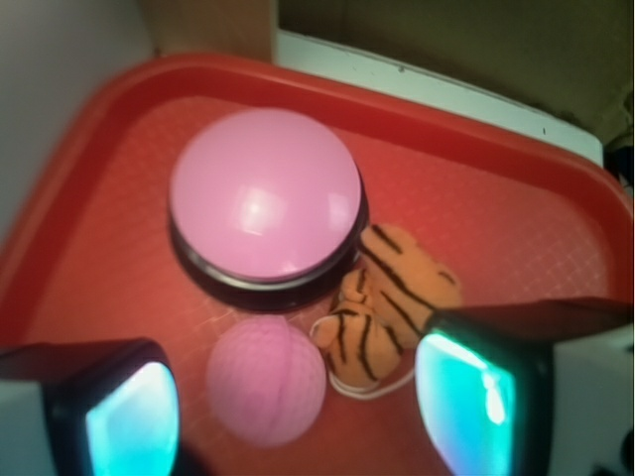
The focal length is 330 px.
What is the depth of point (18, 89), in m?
0.13
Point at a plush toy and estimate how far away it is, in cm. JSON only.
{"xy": [392, 298], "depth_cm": 10.8}
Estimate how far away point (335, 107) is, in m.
0.17
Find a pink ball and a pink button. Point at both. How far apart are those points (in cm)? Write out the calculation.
Pink ball: pixel (266, 379), depth ≈ 9.9 cm
Pink button: pixel (265, 193), depth ≈ 11.7 cm
Difference across the image ≈ 5.9 cm
Depth difference = 11.7 - 9.9 = 1.8 cm
Distance = sqrt(difference across the image^2 + depth difference^2) = sqrt(5.9^2 + 1.8^2) = 6.2 cm
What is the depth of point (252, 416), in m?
0.10
